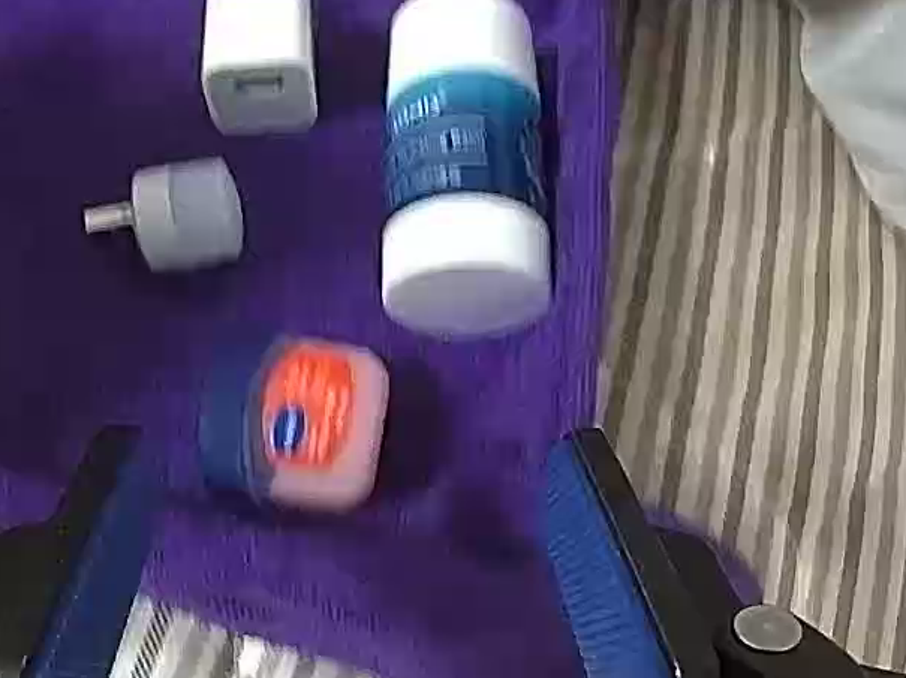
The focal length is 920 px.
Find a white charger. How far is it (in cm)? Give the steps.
Position in the image: (259, 56)
Edge pixels: (200, 59), (315, 54)
Span in pixels = sqrt((315 - 200)^2 + (59 - 54)^2) = 115 px
Actual span: about 2.8 cm
Depth = focal length * actual span / span in pixels = 920 * 2.8 / 115 = 22.4 cm
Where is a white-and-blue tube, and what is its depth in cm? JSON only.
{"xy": [461, 153], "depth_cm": 18.9}
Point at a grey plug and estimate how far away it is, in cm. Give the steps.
Position in the image: (181, 217)
Edge pixels: (154, 167), (175, 272)
Span in pixels = sqrt((175 - 154)^2 + (272 - 167)^2) = 107 px
Actual span: about 2.4 cm
Depth = focal length * actual span / span in pixels = 920 * 2.4 / 107 = 20.6 cm
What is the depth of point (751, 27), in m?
0.26
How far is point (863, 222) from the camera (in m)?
0.22
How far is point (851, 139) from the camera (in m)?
0.21
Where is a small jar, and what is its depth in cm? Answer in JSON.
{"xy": [295, 421], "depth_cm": 17.6}
